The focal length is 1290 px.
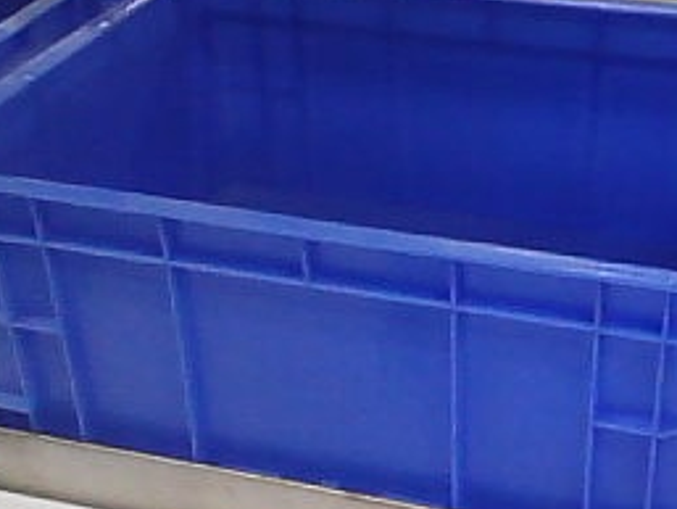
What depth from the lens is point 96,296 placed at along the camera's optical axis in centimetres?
63.4

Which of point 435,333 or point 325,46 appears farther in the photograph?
point 325,46

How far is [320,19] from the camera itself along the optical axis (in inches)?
33.84

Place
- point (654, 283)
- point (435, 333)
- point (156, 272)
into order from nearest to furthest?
point (654, 283), point (435, 333), point (156, 272)

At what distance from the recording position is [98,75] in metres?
0.786

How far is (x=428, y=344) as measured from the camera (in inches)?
22.72

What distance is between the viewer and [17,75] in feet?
2.396

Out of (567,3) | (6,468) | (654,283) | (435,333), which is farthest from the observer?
(567,3)

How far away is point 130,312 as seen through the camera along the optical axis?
63.2 centimetres

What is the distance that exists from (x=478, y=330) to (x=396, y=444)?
0.276 feet

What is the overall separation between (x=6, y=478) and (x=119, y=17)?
11.06 inches

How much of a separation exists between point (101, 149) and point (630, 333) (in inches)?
14.98

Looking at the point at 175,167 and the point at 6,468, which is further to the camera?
the point at 175,167

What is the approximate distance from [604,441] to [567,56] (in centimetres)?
31.6

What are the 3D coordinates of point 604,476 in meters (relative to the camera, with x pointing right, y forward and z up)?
(0.121, 0.578, -0.101)

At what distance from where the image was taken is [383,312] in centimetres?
57.7

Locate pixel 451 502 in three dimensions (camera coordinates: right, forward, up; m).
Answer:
(0.054, 0.619, -0.120)

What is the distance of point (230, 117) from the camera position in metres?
0.909

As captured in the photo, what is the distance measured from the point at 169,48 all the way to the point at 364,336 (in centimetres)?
33.8

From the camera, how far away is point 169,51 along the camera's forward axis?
0.857 meters

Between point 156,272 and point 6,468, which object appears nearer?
point 156,272

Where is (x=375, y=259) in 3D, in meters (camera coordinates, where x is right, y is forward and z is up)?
(0.016, 0.564, -0.002)

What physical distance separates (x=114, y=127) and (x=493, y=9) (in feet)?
0.795
